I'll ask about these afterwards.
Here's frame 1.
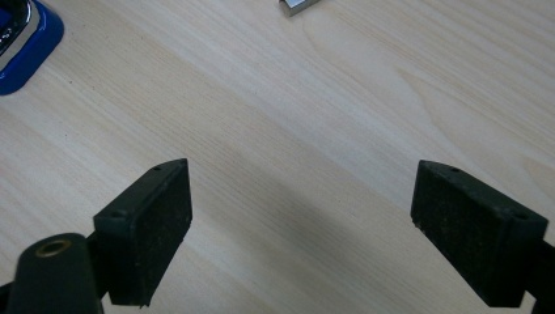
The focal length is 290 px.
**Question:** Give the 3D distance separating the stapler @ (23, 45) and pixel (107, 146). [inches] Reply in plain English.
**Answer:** Measured point to point, the stapler @ (23, 45) and pixel (107, 146) are 2.7 inches apart.

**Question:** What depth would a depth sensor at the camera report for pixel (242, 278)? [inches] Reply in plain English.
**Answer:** Relative to the camera, pixel (242, 278) sits at a depth of 5.7 inches.

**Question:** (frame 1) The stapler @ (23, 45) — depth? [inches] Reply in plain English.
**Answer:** The image puts the stapler @ (23, 45) at a depth of 5.9 inches.

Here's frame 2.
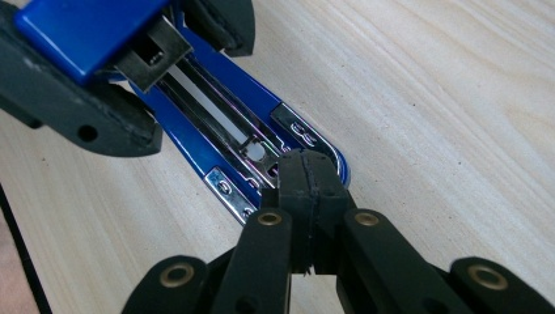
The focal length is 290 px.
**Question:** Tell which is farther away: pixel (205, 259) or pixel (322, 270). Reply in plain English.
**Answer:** Measured from the camera, the farther of pixel (205, 259) and pixel (322, 270) is pixel (205, 259).

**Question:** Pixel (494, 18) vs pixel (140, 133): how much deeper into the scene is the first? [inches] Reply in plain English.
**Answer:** The additional distance from the camera to pixel (494, 18), beyond pixel (140, 133), is 3.6 inches.

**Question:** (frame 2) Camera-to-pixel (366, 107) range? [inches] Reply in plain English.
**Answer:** The distance from the camera to pixel (366, 107) is 5.8 inches.

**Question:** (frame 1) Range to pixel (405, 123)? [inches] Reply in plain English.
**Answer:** Relative to the camera, pixel (405, 123) sits at a depth of 6.4 inches.

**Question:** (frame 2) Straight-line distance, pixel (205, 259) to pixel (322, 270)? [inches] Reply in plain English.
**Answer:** Measured in 3D, the distance from pixel (205, 259) to pixel (322, 270) is 3.4 inches.

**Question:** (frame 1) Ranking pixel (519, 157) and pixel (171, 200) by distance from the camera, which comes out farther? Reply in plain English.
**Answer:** Ranking pixel (519, 157) and pixel (171, 200) by depth, the farther comes out as pixel (519, 157).

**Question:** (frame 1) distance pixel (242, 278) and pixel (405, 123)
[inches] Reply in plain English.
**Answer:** In the real scene, pixel (242, 278) and pixel (405, 123) are separated by 4.8 inches, point to point.

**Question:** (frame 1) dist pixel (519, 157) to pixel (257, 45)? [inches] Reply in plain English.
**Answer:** The estimated distance from pixel (257, 45) to pixel (519, 157) is 6.5 inches.

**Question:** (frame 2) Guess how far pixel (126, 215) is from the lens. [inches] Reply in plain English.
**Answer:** The range from the camera to pixel (126, 215) is 6.0 inches.

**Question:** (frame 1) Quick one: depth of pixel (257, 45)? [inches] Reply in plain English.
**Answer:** Relative to the camera, pixel (257, 45) sits at a depth of 6.6 inches.

